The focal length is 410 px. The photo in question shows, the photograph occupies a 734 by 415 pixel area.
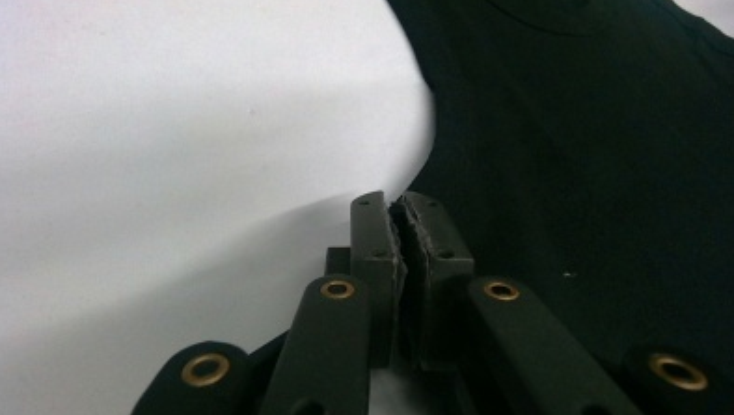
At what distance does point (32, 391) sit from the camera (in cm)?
8.0

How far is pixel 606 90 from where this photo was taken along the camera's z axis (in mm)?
197

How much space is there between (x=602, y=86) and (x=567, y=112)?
37 mm

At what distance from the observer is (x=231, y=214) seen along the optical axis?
109 millimetres

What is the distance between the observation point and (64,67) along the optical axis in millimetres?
111

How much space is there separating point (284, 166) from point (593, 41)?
0.615 feet

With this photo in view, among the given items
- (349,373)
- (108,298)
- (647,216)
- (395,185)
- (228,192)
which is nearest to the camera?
(349,373)

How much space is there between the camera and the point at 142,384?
8.7 cm

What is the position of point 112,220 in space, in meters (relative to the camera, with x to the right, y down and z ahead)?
(-0.063, 0.003, 0.098)

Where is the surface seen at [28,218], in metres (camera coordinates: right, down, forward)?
(-0.079, 0.003, 0.092)

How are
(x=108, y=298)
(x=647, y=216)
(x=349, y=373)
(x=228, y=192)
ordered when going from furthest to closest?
(x=647, y=216)
(x=228, y=192)
(x=108, y=298)
(x=349, y=373)

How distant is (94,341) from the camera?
0.09m

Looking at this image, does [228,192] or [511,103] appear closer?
[228,192]

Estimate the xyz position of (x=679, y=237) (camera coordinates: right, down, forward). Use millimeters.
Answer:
(126, 12, 165)

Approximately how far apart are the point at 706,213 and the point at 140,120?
0.737 ft

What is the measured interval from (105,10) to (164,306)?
0.10 meters

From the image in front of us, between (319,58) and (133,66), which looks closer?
(133,66)

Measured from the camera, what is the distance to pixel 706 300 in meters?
0.15

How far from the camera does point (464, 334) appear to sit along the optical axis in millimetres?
75

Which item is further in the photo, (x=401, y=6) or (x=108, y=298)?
(x=401, y=6)

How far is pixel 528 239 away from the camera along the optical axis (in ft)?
0.44

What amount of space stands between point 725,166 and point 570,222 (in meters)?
0.12

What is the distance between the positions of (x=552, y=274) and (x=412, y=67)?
3.63 inches
